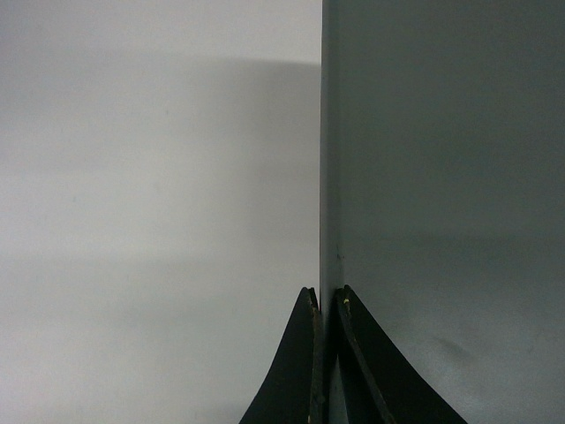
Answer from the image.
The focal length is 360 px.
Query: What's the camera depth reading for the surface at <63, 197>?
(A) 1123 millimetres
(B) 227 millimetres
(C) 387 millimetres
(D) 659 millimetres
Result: (B)
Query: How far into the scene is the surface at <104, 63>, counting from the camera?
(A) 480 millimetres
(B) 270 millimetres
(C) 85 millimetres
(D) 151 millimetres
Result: (B)
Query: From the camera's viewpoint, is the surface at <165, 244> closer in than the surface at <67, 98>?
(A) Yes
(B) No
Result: (A)
